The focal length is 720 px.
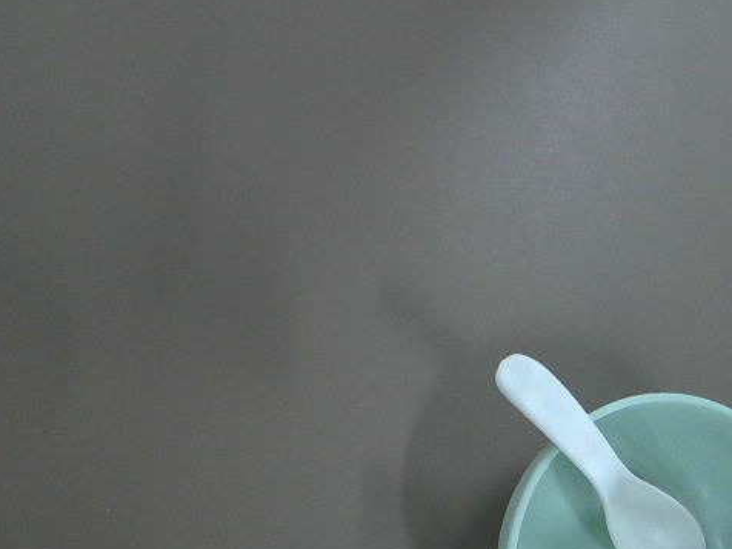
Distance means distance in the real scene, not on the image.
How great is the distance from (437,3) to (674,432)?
231 mm

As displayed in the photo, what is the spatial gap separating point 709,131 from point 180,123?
0.265 meters

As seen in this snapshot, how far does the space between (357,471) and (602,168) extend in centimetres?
18.9

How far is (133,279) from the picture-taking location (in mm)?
299

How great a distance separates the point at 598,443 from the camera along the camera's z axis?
0.252 metres

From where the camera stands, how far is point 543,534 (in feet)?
0.925

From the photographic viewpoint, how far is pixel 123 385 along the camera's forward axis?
288mm

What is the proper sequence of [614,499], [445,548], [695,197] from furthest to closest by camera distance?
1. [695,197]
2. [445,548]
3. [614,499]

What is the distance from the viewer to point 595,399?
31.9 cm

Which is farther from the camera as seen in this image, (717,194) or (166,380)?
(717,194)

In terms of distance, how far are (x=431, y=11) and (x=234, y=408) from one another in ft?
0.697

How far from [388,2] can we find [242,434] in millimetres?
216

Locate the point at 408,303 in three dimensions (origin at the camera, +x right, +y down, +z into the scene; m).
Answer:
(0.019, 0.013, 0.316)

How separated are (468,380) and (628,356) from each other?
0.080 m

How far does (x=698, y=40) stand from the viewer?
14.99 inches

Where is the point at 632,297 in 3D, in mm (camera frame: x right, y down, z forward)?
(128, 11, 335)

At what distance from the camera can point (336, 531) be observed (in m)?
0.286

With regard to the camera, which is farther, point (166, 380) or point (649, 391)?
point (649, 391)

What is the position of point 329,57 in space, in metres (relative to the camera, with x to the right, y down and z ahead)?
(-0.017, -0.101, 0.339)

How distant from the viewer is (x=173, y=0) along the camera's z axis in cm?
33.3

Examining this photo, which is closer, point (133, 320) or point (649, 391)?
point (133, 320)

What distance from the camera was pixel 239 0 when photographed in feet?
1.112

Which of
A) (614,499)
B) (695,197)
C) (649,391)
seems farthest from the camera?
(695,197)
